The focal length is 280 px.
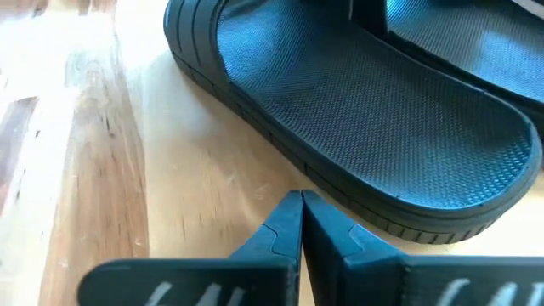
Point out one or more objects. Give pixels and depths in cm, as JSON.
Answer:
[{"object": "black slide", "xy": [357, 110], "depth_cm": 13.1}]

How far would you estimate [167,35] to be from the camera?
17.1 centimetres

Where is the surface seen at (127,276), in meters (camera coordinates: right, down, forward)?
(-0.019, 0.016, 0.035)

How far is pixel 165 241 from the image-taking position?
0.394ft

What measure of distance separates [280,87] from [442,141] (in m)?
0.079

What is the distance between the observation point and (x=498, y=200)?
97mm

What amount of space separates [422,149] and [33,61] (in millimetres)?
275

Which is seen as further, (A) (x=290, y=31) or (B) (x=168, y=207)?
(A) (x=290, y=31)

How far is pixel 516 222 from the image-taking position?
0.118m

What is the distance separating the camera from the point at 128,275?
0.114 ft

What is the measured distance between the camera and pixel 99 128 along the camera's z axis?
164mm

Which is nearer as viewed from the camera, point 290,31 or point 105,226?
point 105,226

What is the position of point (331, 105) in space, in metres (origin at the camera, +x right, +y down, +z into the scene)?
(0.027, -0.023, 0.134)

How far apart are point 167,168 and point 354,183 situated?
95 millimetres

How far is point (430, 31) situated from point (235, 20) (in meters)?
0.115

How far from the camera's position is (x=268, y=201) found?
0.427 feet

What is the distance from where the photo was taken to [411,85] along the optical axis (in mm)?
138

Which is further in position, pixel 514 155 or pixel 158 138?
pixel 158 138
